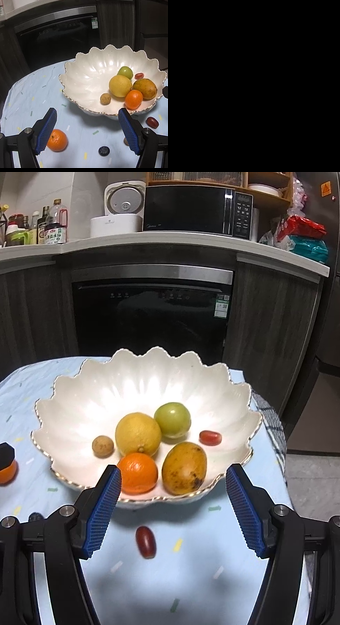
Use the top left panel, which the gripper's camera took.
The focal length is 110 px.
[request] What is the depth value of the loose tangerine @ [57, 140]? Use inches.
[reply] 7.1 in
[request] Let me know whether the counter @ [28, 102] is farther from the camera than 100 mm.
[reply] yes
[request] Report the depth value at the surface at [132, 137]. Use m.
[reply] 0.074 m
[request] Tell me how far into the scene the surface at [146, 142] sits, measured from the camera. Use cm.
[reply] 6.0 cm
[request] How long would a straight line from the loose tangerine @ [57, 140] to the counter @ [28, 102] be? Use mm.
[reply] 183 mm
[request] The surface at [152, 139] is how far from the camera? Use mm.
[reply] 61 mm
